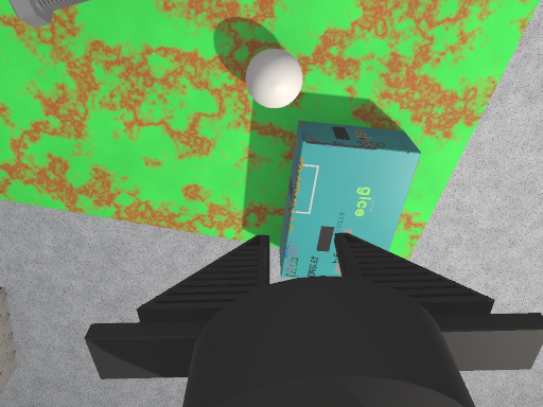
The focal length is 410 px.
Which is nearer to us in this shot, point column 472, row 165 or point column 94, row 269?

Point column 472, row 165.

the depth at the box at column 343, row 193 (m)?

About 0.38 m.

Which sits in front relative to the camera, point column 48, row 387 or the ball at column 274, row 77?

The ball at column 274, row 77.

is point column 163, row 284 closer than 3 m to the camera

Yep.

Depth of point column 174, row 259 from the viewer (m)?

About 1.68 m.

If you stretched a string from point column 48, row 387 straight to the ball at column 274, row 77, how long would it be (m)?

About 2.38 m.

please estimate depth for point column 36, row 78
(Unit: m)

About 0.37 m.

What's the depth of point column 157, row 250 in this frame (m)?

About 1.65 m.

